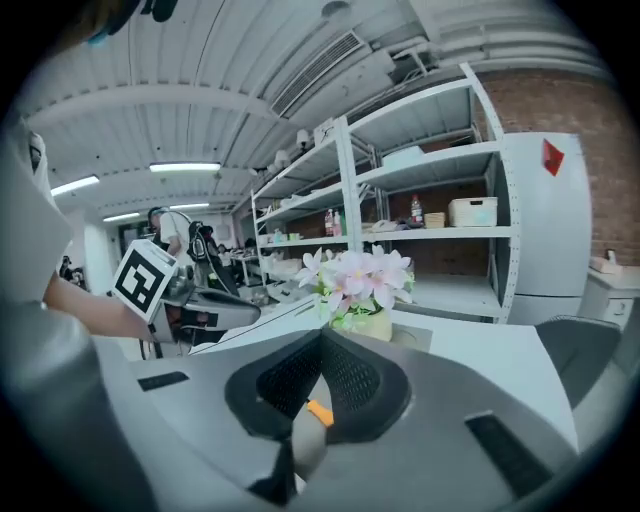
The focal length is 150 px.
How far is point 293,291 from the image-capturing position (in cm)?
188.0

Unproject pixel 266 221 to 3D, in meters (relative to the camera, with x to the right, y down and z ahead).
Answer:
(-0.918, -0.573, 2.419)

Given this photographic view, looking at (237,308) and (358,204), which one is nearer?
(237,308)

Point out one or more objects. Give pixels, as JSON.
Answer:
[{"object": "orange handle", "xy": [318, 412]}]

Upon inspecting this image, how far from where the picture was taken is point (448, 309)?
0.642 meters

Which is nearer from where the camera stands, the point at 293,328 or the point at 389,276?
the point at 389,276

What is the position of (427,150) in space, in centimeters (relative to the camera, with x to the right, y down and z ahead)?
(96.0, -95.4, 104.0)

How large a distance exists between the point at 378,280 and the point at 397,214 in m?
1.428

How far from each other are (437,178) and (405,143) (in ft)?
1.620

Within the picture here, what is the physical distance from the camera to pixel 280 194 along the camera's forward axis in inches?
95.64

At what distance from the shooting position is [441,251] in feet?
3.733

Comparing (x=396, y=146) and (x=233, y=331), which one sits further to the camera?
(x=396, y=146)

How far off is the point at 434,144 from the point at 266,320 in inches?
70.06

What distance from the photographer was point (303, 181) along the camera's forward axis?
6.562 feet

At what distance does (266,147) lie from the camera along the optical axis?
2372 millimetres

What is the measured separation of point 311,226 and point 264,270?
1104mm

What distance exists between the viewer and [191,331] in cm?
16.5

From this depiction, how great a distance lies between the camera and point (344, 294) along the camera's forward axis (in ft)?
0.643
